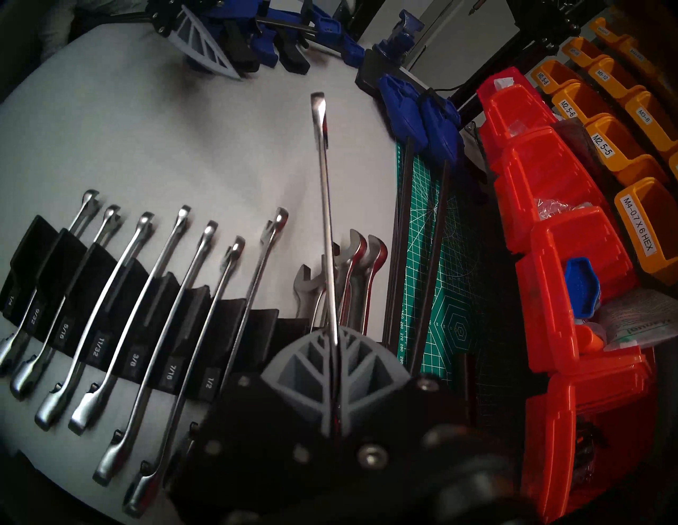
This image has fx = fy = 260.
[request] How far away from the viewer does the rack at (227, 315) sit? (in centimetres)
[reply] 13.4 cm
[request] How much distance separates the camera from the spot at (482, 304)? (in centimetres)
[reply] 29.3 cm
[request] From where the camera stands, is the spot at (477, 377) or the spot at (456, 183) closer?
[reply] the spot at (477, 377)
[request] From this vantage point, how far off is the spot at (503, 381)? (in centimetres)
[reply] 26.0 cm
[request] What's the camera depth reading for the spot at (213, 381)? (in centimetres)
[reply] 12.0 cm
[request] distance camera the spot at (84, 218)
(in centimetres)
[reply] 12.9 cm
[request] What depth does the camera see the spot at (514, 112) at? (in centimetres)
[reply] 25.7 cm
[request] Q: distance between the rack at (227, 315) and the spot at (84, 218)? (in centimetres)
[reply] 10.7 cm
